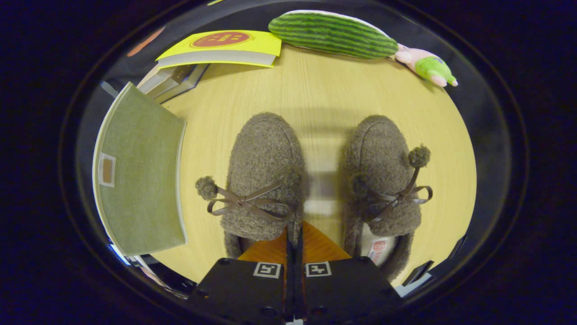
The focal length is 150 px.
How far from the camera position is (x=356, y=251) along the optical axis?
0.387 feet

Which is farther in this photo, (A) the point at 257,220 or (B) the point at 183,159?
(B) the point at 183,159

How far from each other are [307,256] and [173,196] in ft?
0.748

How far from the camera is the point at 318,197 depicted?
0.167 m

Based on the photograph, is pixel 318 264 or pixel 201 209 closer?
pixel 318 264

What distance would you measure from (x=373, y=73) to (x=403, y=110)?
10.9 centimetres

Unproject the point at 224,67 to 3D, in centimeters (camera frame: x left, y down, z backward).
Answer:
(16.6, -27.2, -24.0)

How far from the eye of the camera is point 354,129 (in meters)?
0.181

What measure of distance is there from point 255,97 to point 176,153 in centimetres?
17.3

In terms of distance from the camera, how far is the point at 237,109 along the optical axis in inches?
8.09

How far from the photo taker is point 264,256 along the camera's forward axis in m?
0.079

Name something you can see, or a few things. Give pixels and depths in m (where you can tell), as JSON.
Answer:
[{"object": "pale table", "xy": [325, 90], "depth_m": 0.197}, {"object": "box", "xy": [139, 172]}]

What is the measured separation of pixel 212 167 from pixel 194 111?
149mm

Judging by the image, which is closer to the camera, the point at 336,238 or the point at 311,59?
the point at 336,238

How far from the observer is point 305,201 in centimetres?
16.7

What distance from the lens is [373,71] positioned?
0.656 ft

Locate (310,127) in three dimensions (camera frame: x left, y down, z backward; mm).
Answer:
(-24, -56, -186)

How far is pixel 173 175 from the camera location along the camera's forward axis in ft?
0.587
